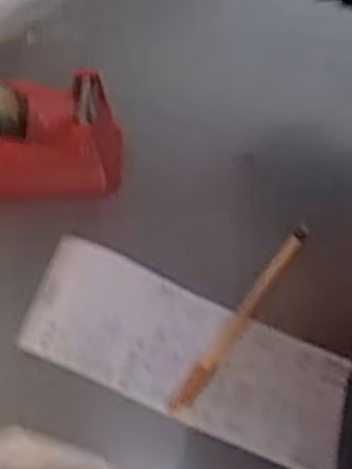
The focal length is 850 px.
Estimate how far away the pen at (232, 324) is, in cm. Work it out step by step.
Opposite edges: (306, 230), (171, 414)
Actual size across the view ≈ 15.1 cm
Size in pixels = √((306 − 171)² + (414 − 230)²) = 228 px
Depth = focal length × actual size ÷ size in pixels = 850 × 15.1 ÷ 228 = 56.3 cm
